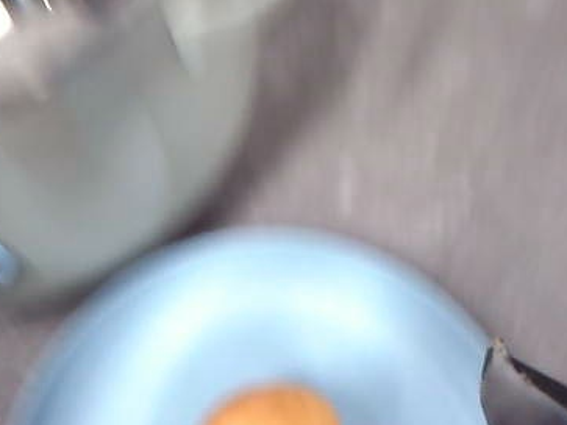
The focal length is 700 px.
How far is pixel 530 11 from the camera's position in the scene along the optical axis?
1.247 ft

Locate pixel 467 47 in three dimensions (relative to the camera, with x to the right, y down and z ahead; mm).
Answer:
(95, -85, 374)

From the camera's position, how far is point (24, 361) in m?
0.313

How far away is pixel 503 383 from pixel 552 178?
229 mm

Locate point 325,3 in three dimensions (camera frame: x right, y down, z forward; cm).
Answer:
(2.3, -11.6, 39.8)

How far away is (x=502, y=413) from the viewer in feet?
0.411

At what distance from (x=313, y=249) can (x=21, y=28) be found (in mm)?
208

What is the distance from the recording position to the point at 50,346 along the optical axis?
1.036 feet

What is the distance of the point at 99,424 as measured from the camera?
291 mm

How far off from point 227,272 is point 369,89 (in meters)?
0.128

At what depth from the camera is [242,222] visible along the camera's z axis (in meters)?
0.337

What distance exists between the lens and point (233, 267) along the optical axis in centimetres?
30.8

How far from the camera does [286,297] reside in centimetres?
30.9

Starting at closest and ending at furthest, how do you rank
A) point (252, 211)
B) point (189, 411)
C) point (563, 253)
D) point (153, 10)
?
point (153, 10)
point (189, 411)
point (563, 253)
point (252, 211)

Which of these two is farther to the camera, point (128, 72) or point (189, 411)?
point (189, 411)

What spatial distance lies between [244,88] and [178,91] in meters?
0.053

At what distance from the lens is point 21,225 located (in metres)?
0.248

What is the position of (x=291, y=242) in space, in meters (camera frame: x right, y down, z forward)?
(0.003, 0.013, 0.304)

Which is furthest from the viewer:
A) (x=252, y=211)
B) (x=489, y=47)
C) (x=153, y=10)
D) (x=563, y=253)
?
(x=489, y=47)

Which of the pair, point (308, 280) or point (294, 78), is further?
point (294, 78)

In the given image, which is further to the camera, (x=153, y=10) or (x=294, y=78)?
(x=294, y=78)

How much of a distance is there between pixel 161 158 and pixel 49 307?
105mm
